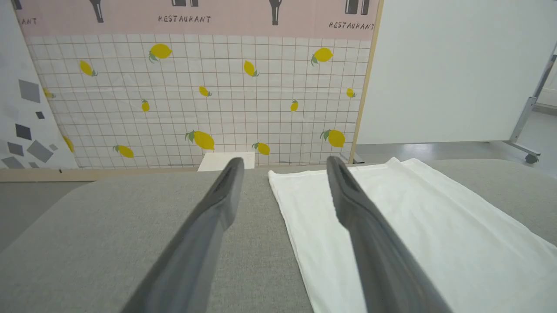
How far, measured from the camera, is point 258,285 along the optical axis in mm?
239

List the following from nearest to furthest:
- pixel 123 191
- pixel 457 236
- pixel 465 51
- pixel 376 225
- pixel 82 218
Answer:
pixel 376 225
pixel 457 236
pixel 82 218
pixel 123 191
pixel 465 51

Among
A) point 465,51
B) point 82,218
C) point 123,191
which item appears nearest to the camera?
point 82,218

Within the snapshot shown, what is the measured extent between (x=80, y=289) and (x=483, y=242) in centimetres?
51.9

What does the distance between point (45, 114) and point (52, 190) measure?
36.1 centimetres

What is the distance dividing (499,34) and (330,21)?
0.949m

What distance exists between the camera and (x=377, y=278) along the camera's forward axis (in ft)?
0.198

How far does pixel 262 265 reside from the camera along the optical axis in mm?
259

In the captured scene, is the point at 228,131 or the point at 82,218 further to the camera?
the point at 228,131

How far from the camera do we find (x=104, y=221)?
12.84 inches

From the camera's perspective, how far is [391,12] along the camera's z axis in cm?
91.1

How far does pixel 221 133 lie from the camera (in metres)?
0.926

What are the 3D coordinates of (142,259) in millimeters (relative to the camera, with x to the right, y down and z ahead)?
(-173, 142, 267)

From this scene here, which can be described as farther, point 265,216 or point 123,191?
point 123,191

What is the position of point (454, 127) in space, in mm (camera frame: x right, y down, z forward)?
(1035, -126, 1215)

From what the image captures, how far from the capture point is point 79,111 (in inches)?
32.50

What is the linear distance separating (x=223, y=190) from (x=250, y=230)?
23.8 cm

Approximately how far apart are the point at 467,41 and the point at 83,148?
1.851 m

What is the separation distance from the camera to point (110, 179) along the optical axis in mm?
440

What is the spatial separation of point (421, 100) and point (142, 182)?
50.77 inches

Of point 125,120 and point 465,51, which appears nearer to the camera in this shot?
point 125,120

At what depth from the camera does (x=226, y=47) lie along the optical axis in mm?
771

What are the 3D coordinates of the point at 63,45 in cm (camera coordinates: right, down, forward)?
(-74.8, -36.4, 70.7)
